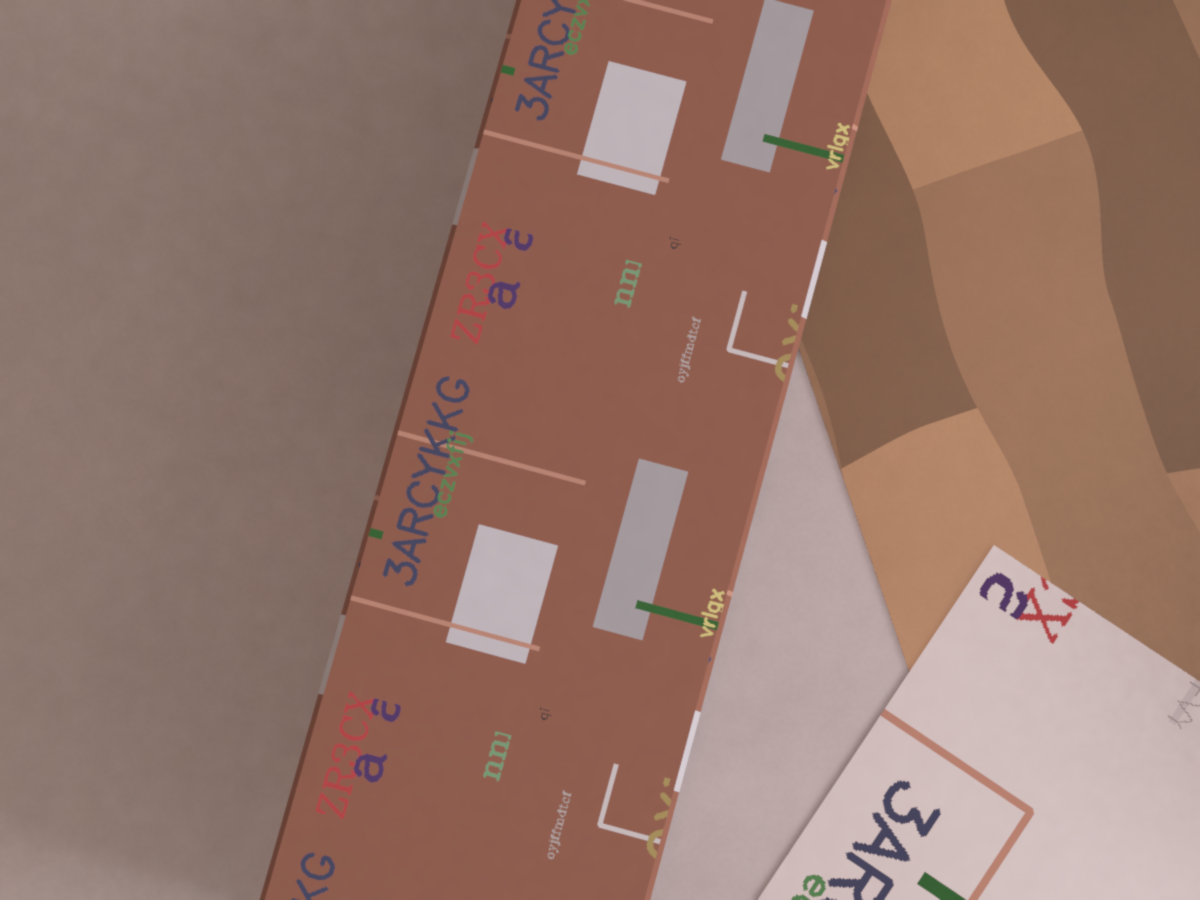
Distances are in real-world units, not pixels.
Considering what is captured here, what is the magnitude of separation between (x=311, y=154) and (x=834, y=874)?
0.556ft

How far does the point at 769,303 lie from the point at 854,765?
0.559 feet

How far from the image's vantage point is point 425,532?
505mm

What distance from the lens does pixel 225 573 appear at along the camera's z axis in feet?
2.184

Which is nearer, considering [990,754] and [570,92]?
[570,92]

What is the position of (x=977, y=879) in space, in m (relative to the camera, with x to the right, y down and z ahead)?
(0.070, 0.080, 0.655)

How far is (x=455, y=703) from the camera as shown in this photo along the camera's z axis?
19.75 inches

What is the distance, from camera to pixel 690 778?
659 millimetres

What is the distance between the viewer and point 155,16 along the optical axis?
68.2cm

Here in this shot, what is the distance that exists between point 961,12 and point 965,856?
162 mm

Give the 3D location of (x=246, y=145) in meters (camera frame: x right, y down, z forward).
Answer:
(-0.068, -0.059, 0.678)

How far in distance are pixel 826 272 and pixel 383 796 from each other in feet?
0.677

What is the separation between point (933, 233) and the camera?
26.56 inches

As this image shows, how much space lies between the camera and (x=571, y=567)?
0.505 m

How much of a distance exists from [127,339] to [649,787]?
0.210m

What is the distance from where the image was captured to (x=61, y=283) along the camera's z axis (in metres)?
0.674

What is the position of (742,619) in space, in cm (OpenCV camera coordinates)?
(2.7, 3.2, 66.4)

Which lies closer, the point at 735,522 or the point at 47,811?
the point at 735,522

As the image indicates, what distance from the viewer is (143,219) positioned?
676 millimetres
